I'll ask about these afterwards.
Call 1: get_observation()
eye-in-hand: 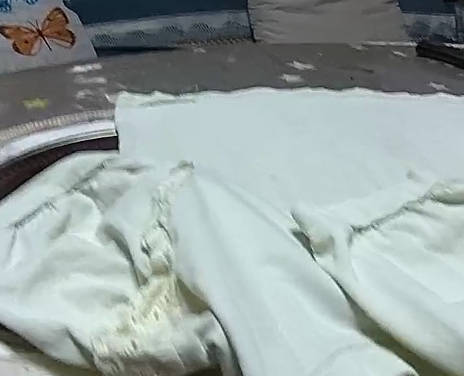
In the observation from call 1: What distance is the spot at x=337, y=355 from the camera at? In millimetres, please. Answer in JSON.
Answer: {"result_mm": 192}
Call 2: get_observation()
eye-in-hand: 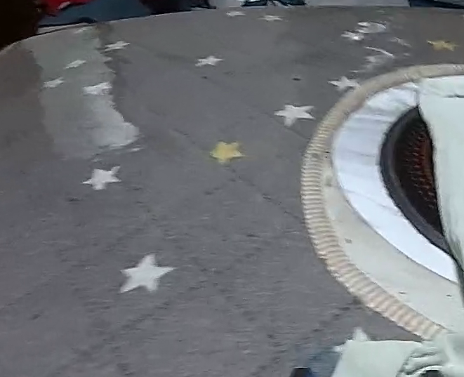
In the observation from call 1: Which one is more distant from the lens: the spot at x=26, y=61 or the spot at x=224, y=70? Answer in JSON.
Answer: {"result": "spot at x=26, y=61"}
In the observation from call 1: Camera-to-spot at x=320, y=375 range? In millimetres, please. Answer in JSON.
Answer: {"result_mm": 181}
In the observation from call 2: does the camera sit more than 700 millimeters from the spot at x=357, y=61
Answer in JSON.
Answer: {"result": false}
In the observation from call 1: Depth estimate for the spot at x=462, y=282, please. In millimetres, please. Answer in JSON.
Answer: {"result_mm": 247}
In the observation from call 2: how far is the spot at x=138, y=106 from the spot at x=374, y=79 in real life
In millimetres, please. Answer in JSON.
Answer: {"result_mm": 180}
